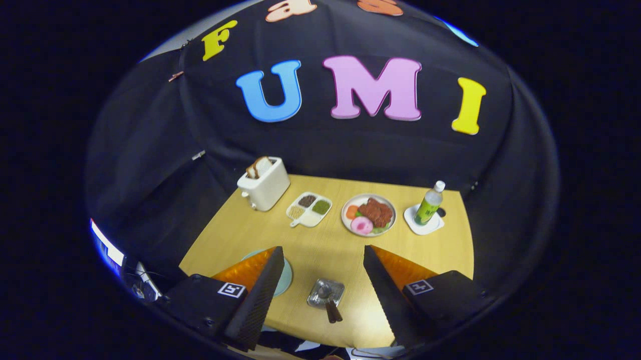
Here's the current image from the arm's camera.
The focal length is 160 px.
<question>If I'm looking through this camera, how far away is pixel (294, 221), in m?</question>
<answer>Roughly 0.591 metres from the viewpoint.</answer>
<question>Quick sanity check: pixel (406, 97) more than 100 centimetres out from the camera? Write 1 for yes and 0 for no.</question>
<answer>0</answer>
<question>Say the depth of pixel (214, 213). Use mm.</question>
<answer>The depth is 1046 millimetres.</answer>
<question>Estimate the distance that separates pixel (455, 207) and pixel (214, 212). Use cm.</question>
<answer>It's about 150.3 centimetres.</answer>
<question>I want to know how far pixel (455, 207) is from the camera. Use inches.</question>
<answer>It's about 20.6 inches away.</answer>
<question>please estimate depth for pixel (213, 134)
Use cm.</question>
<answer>I'd say 82.7 centimetres.</answer>
